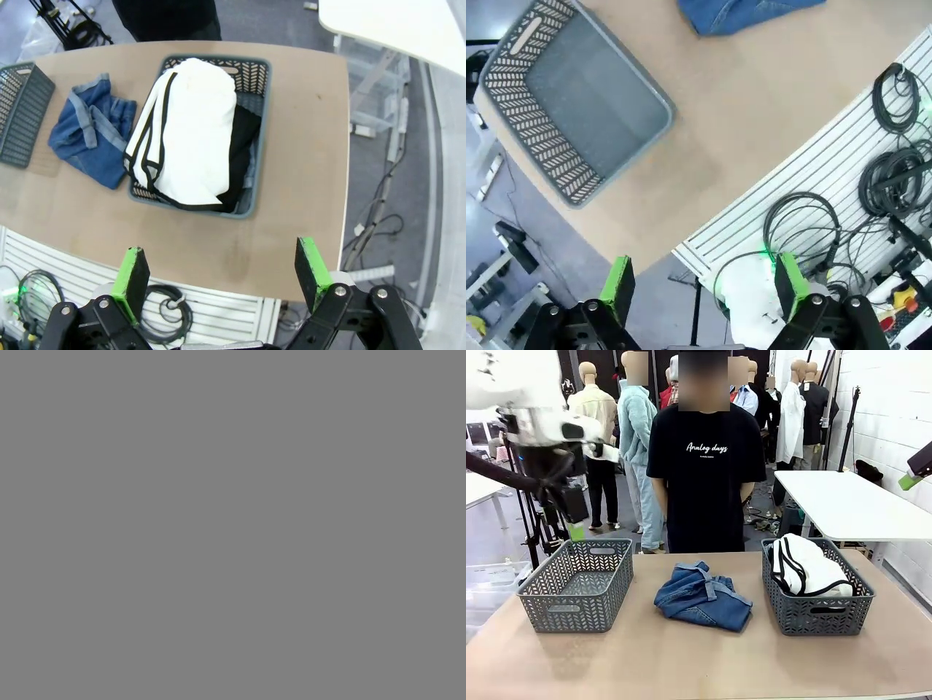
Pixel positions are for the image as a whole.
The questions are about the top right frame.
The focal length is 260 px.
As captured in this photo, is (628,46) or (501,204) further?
(501,204)

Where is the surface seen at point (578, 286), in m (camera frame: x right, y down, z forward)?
(-0.885, 0.821, 1.704)

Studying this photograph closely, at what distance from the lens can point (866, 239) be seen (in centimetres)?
64.8

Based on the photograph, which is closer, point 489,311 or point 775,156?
point 775,156

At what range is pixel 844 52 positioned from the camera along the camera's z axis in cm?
38.9

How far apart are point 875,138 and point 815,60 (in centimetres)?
32.2

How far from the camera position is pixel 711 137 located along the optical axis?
458 millimetres

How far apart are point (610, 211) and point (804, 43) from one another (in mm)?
494

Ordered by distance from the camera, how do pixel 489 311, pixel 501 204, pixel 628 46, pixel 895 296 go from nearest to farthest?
pixel 628 46 < pixel 895 296 < pixel 501 204 < pixel 489 311

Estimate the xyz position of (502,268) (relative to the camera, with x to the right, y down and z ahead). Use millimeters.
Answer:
(-1685, 803, 1728)

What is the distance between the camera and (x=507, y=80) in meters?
0.384

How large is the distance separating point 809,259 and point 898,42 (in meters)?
0.580

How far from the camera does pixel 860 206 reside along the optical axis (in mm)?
626

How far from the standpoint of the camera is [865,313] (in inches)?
3.10

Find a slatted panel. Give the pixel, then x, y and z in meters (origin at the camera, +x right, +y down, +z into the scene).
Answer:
[833, 162], at (0.341, -0.034, 0.596)

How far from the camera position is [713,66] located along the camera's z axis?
41.9 cm

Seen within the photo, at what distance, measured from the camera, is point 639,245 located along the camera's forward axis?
537mm

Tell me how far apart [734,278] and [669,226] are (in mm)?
253
